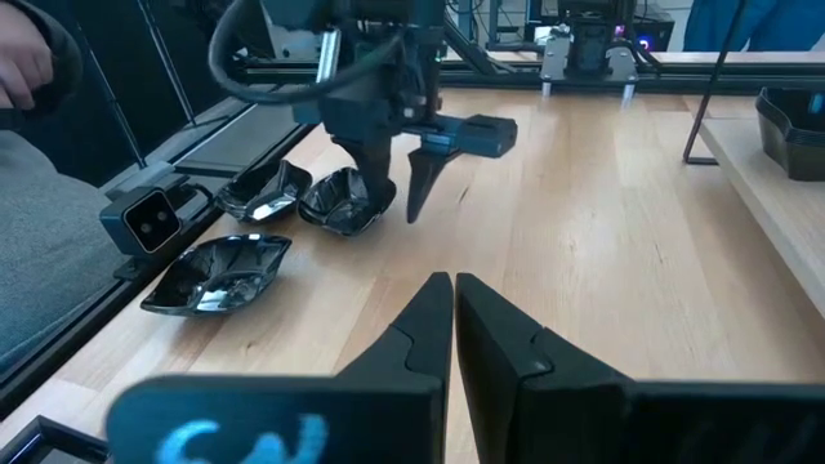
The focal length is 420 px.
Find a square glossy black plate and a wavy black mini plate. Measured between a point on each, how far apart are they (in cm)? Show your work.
Square glossy black plate: pixel (337, 208), depth ≈ 37.6 cm
Wavy black mini plate: pixel (219, 276), depth ≈ 31.6 cm
Gap across the image ≈ 9.6 cm
Depth gap = 37.6 - 31.6 = 6.0 cm
Straight-line distance = √(gap across the image² + depth gap²) = √(9.6² + 6.0²) = 11.3 cm
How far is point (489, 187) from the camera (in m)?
0.422
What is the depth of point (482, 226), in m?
0.375
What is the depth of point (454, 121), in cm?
32.7
